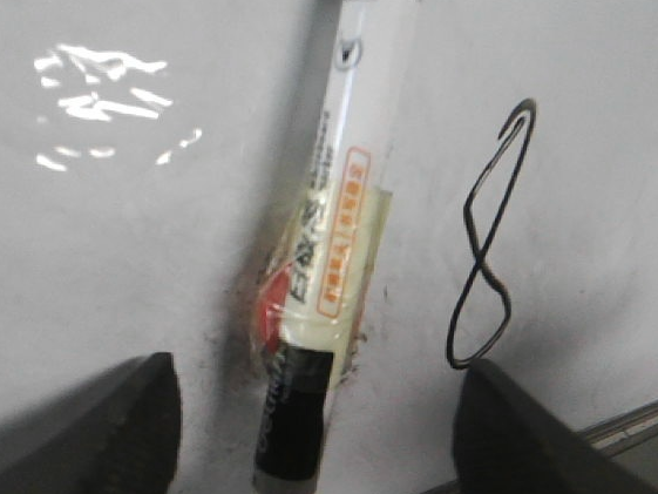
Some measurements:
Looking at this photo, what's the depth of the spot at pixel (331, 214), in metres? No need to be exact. 0.12 metres.
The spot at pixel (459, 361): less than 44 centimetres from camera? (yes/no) Yes.
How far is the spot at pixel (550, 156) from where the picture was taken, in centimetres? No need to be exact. 19 centimetres.
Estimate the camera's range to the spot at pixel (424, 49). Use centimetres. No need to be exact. 14 centimetres.
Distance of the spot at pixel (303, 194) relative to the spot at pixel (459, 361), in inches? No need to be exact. 4 inches.
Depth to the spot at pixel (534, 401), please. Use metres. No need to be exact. 0.09 metres.
